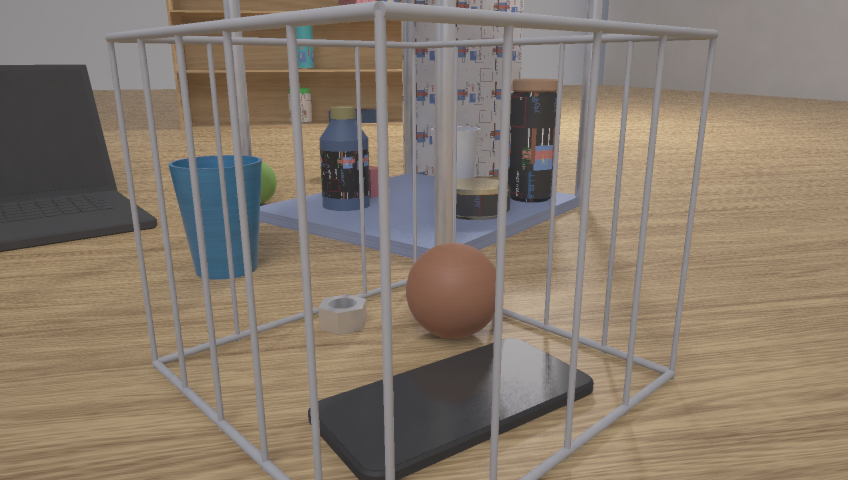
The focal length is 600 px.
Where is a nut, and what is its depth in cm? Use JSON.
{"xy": [342, 317], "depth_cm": 42.8}
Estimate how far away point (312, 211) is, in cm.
73.3
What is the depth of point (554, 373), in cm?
35.9
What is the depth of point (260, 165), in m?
0.542
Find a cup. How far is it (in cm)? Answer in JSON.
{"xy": [215, 211], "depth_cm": 51.8}
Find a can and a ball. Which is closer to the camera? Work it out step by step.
Can: pixel (478, 198), depth ≈ 67.8 cm
Ball: pixel (452, 290), depth ≈ 38.9 cm
Comparison: 38.9 < 67.8
Answer: ball
